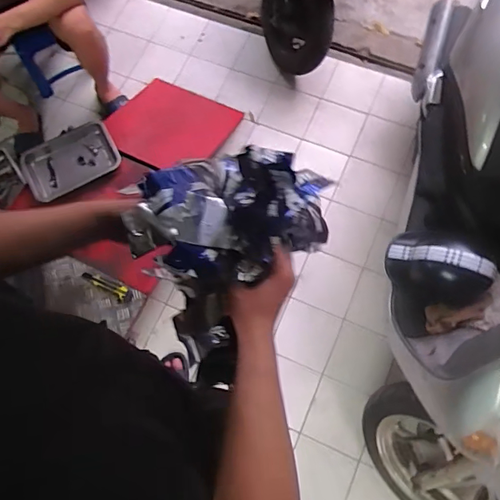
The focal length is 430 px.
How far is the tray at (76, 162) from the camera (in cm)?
155.6
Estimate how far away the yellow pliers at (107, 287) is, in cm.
140.3
